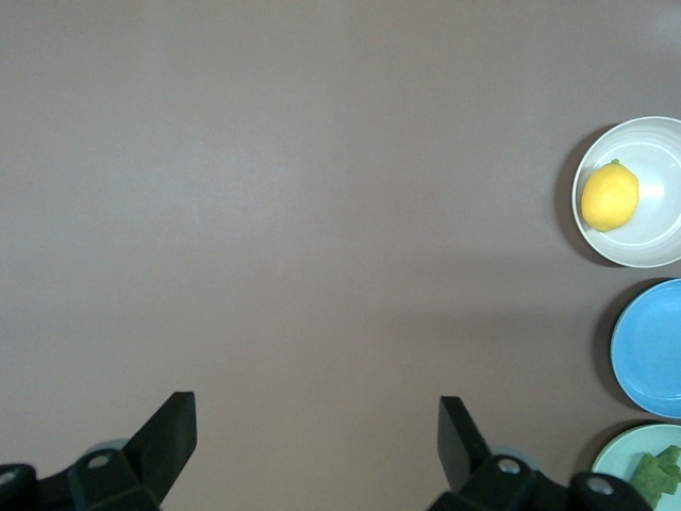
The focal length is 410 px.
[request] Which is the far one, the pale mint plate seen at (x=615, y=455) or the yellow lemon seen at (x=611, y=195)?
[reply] the pale mint plate
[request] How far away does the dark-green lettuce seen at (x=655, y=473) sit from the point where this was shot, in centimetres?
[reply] 59.1 cm
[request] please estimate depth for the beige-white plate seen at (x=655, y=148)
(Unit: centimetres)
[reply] 55.0 cm
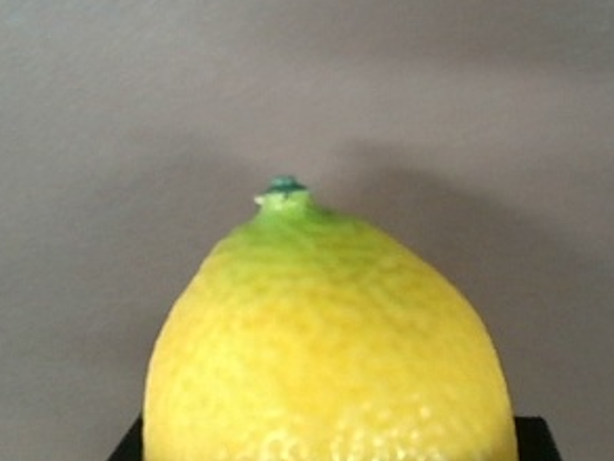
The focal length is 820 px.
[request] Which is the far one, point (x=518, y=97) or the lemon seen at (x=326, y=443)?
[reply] point (x=518, y=97)
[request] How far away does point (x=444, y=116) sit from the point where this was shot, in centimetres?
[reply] 16.8 cm
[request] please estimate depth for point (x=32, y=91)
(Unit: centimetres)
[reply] 17.4 cm
